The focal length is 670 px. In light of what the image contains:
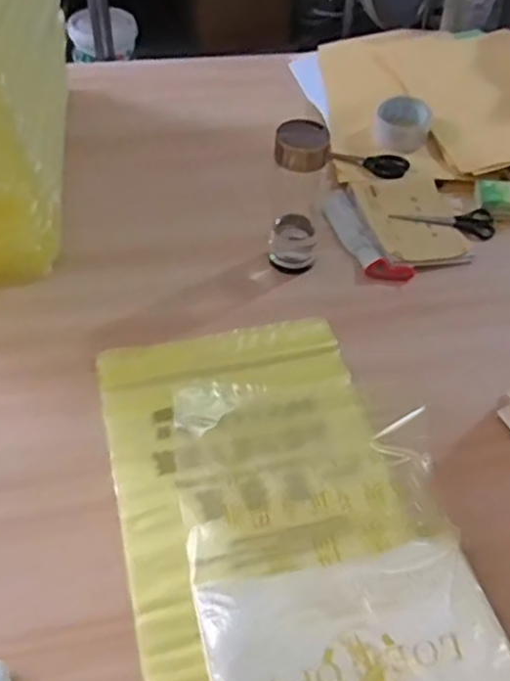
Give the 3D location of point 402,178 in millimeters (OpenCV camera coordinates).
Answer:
(220, -239, 1012)

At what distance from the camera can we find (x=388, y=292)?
897 mm

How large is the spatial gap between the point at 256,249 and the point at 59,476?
1.269 ft

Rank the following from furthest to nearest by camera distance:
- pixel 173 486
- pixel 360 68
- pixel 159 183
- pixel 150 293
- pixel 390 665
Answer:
pixel 360 68, pixel 159 183, pixel 150 293, pixel 173 486, pixel 390 665

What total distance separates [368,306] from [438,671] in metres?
0.47

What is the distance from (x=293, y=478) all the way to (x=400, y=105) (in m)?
0.67

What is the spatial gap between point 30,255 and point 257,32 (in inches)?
81.19

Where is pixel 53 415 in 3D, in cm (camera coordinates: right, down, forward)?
(-22.5, 8.5, 75.9)

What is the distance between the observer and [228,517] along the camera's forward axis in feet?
2.19

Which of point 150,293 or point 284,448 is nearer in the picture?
point 284,448

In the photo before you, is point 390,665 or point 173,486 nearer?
point 390,665

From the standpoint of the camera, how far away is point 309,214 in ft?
3.01

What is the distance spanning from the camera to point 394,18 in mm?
1360

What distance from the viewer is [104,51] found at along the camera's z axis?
6.444 feet

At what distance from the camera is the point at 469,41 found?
117.0 centimetres

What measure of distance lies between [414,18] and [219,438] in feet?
3.36

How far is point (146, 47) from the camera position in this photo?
102.37 inches

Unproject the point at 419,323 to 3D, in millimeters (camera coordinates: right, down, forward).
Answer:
(213, -21, 865)

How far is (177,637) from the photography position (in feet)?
1.97

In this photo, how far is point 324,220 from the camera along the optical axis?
0.98 meters

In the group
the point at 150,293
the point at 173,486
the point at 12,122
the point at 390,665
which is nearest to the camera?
the point at 390,665

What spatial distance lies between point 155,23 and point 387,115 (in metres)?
1.77

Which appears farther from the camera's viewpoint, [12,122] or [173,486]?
[12,122]
